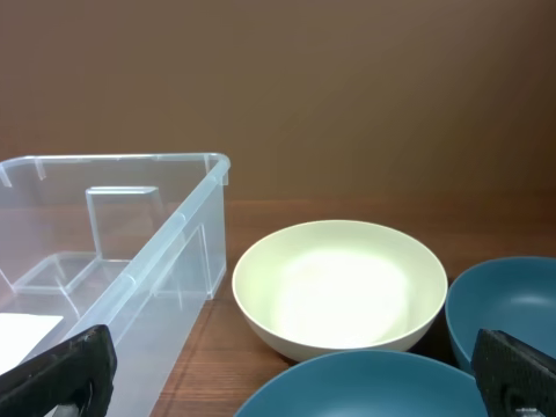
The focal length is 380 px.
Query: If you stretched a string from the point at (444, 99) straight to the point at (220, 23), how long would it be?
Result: 34.2 cm
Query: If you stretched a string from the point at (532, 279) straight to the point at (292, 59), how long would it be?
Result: 41.0 cm
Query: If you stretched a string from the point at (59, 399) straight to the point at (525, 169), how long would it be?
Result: 68.6 cm
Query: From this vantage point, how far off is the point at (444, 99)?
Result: 54.5 cm
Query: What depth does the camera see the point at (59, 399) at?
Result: 7.6 cm
